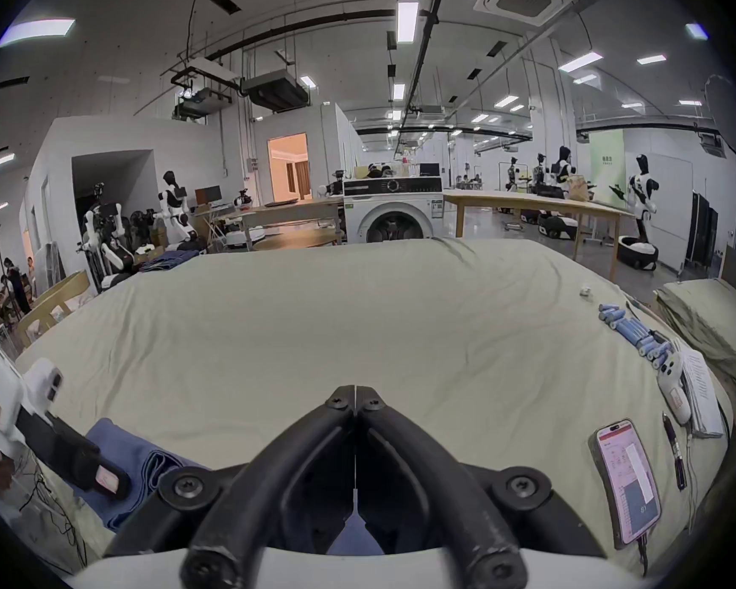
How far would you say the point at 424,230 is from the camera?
1377 mm

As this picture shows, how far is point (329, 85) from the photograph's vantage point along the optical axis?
6182mm

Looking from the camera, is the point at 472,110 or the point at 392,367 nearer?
the point at 392,367

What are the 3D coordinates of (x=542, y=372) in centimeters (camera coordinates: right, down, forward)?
(25.2, 11.4, 28.1)

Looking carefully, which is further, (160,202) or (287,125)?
(287,125)

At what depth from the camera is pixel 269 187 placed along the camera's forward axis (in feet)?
18.88

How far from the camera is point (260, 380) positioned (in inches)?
12.22

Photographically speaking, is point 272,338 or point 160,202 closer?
point 272,338

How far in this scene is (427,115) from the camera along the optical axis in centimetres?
658.5

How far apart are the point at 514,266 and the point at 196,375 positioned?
0.81 meters

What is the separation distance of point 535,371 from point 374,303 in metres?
0.33

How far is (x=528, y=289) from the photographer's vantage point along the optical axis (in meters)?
0.51

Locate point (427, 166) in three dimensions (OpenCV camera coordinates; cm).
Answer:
(195.0, -409.1, 689.0)

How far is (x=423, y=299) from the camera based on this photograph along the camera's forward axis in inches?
19.74

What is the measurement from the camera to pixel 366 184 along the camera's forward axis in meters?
1.27

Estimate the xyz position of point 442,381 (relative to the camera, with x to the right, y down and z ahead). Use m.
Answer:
(0.100, 0.115, 0.299)

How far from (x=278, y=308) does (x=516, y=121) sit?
958.3cm

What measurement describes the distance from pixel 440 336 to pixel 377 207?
3.594 feet

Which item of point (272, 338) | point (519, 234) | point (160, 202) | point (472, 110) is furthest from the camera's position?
point (472, 110)

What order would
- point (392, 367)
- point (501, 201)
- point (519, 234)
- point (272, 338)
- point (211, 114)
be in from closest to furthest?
point (392, 367) → point (272, 338) → point (501, 201) → point (519, 234) → point (211, 114)

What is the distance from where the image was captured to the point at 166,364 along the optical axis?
0.32 m

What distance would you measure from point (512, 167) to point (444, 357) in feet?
21.82

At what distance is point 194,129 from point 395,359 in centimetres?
663.2
